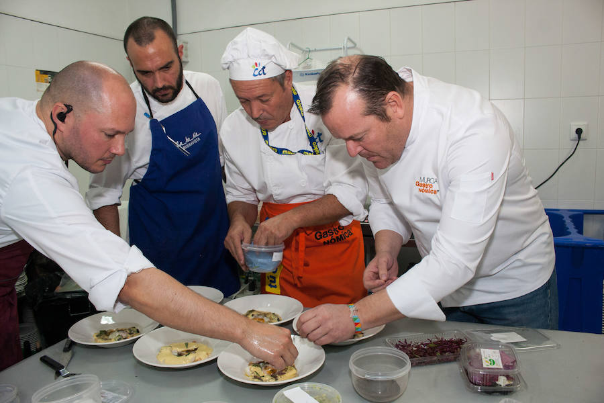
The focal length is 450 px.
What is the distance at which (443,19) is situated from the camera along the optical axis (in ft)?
10.9

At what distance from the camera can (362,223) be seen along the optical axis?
314 cm

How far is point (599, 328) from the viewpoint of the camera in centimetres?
254

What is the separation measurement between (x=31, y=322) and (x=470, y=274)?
2.65 m

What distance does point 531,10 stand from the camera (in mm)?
3162

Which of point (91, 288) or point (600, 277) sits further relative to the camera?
point (600, 277)

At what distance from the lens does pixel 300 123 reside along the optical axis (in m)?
2.01

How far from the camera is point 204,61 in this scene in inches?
159

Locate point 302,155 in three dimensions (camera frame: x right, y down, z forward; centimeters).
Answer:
(0, -21, 202)

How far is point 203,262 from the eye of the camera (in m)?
2.29

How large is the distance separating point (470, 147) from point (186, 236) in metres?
1.46

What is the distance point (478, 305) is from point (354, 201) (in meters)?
0.65

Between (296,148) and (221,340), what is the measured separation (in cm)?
95

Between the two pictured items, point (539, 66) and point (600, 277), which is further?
point (539, 66)

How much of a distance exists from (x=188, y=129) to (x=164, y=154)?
172 mm

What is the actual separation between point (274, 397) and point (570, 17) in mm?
3288

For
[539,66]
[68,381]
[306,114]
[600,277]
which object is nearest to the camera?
[68,381]

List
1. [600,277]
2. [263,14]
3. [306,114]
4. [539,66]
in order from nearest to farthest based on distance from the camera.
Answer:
[306,114] < [600,277] < [539,66] < [263,14]

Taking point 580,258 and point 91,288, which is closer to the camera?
point 91,288

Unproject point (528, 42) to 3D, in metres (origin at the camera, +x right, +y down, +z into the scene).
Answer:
(1.62, -1.13, 3.20)

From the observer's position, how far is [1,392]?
117 centimetres

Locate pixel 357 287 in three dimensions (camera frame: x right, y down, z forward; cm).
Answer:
(26, 41, 211)

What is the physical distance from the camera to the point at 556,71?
318 centimetres
